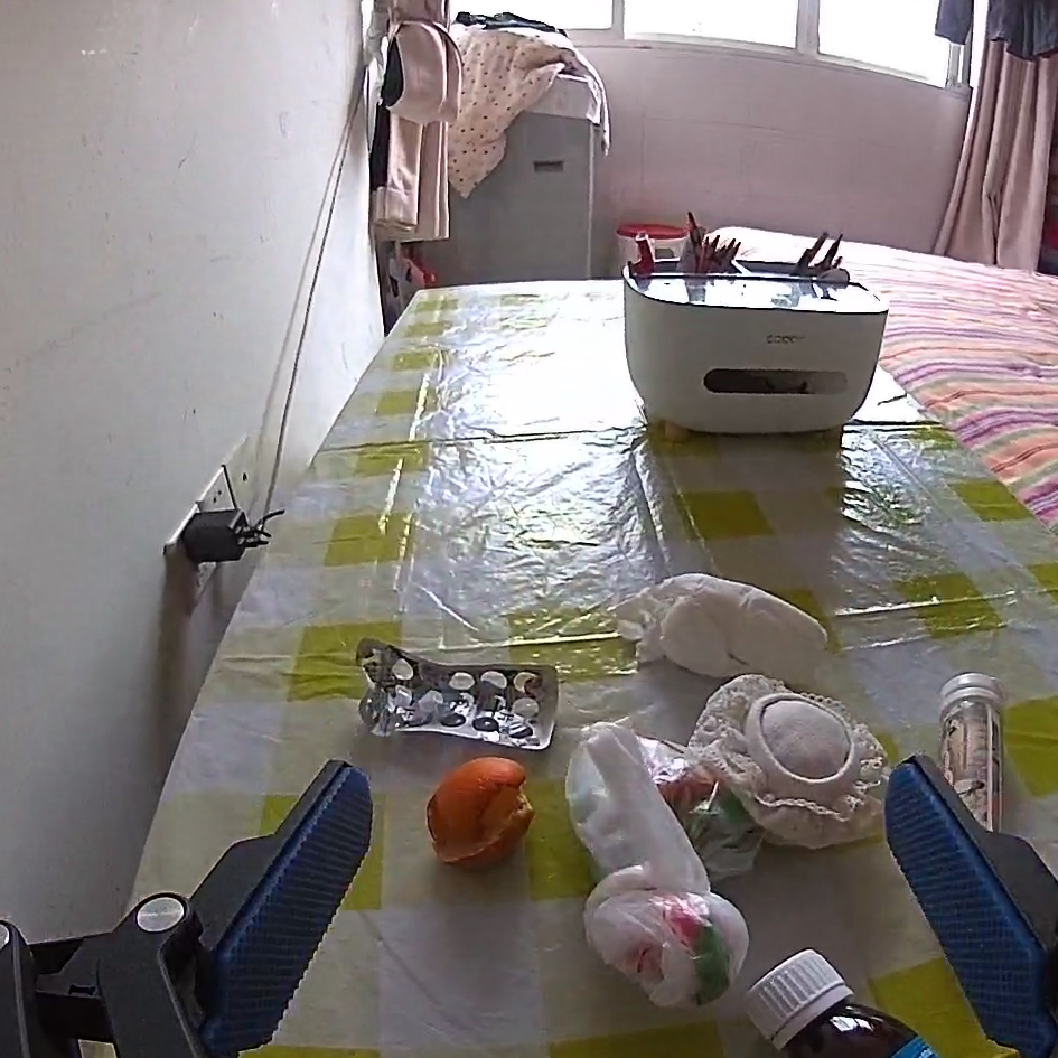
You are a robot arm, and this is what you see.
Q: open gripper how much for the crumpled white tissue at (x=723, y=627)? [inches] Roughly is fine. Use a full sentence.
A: The width across the crumpled white tissue at (x=723, y=627) works out to 2in.
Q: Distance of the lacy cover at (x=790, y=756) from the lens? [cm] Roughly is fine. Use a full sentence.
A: The lacy cover at (x=790, y=756) lies at roughly 24cm from the camera.
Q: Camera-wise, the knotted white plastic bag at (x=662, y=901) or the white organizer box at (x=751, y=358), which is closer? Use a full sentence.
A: In this photo, of the knotted white plastic bag at (x=662, y=901) and the white organizer box at (x=751, y=358), the one closer to the camera is the knotted white plastic bag.
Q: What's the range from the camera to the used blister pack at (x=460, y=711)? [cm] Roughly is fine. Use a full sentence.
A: Looking through the camera, the used blister pack at (x=460, y=711) is about 30cm away.
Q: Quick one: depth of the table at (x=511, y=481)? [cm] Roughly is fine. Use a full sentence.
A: Along the camera's viewing axis, the table at (x=511, y=481) is 48cm out.
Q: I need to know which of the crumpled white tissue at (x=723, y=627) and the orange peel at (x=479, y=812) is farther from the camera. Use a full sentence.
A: Of the crumpled white tissue at (x=723, y=627) and the orange peel at (x=479, y=812), the more remote from the camera is the crumpled white tissue.
